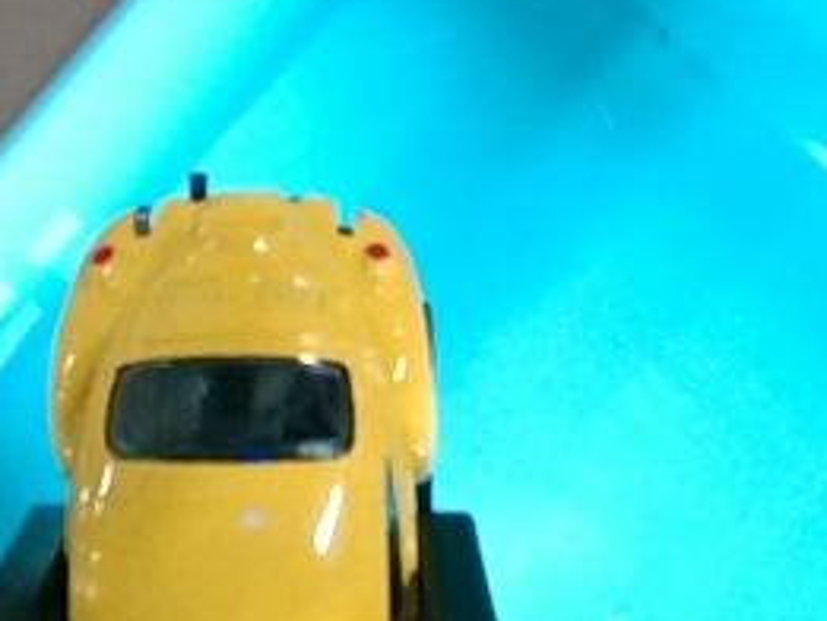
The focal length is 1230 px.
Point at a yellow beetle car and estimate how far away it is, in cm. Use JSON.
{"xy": [242, 400], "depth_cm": 13.2}
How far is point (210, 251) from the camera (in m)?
0.15
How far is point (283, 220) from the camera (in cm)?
15.2
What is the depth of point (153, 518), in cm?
13.0
